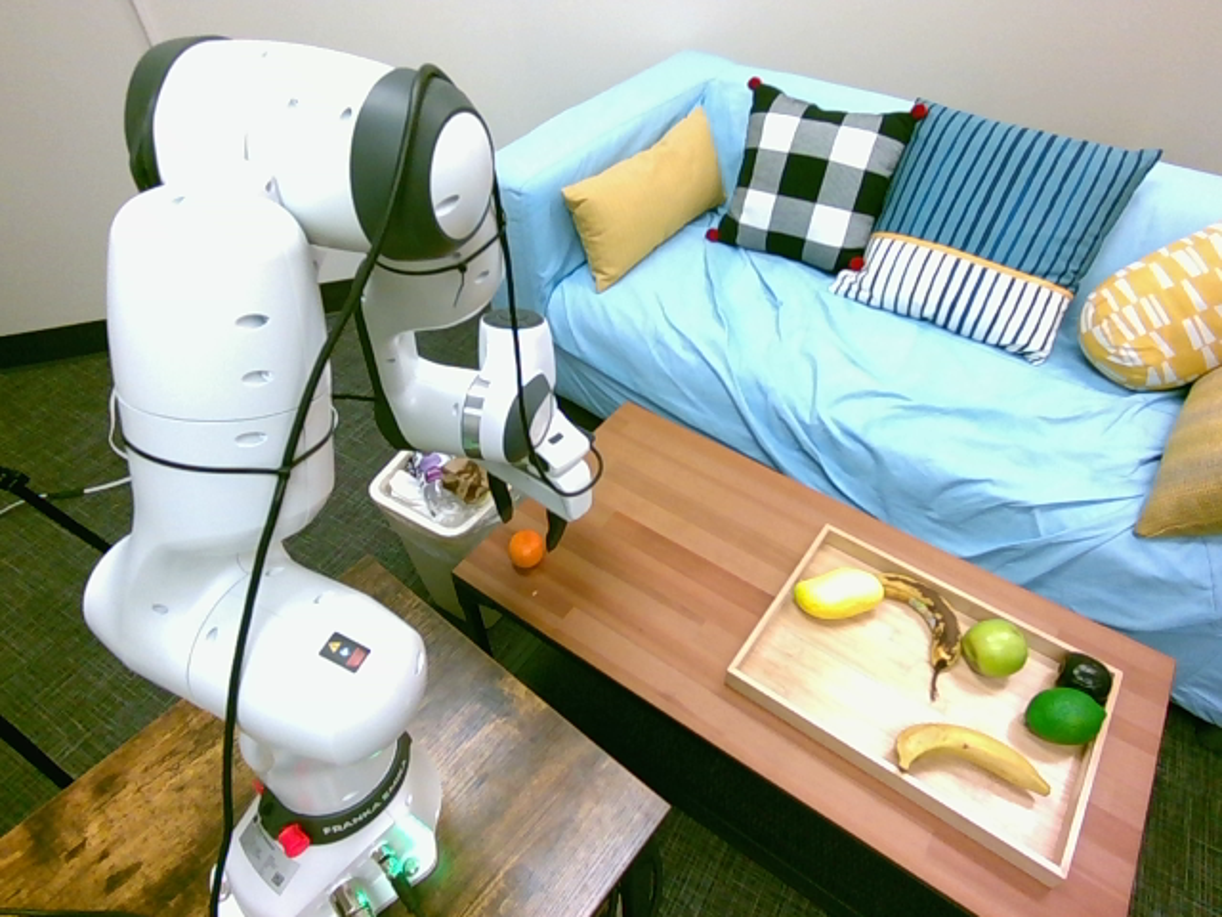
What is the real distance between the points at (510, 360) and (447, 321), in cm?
19.3
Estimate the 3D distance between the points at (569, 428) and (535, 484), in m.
0.091
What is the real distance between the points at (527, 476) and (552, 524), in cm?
8.0
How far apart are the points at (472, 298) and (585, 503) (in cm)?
40.6
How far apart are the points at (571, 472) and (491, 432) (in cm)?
16.2
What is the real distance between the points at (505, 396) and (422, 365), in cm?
10.0
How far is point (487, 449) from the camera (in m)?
0.814
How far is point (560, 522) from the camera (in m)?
1.034
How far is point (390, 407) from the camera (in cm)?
80.3
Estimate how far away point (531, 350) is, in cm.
84.3
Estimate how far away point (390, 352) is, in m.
0.720
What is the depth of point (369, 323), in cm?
69.2
